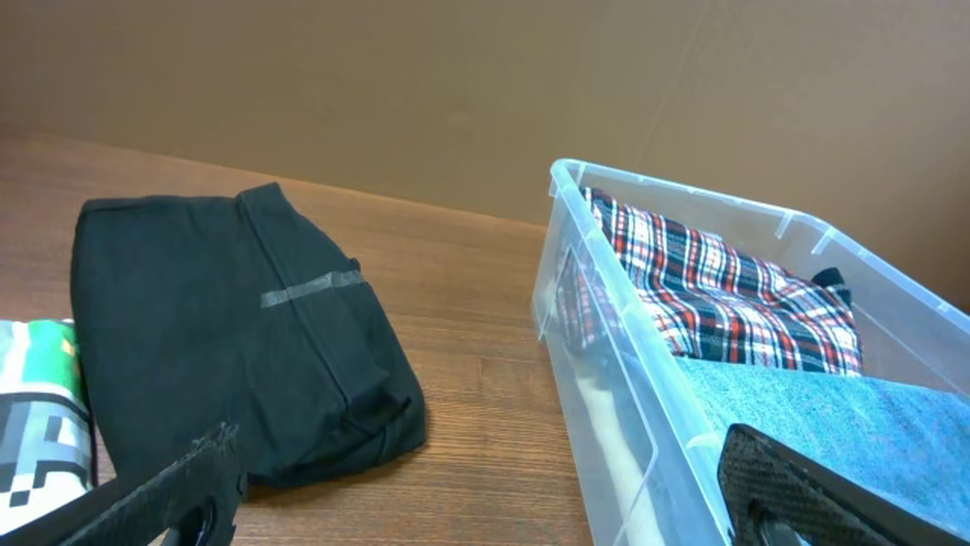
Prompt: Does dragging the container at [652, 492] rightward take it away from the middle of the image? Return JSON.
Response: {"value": "yes"}

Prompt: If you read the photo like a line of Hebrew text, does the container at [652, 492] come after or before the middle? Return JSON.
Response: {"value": "before"}

